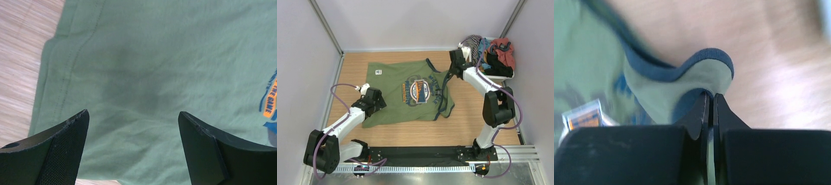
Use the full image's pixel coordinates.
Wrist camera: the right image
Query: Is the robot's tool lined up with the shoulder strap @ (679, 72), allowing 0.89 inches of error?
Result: Nope.
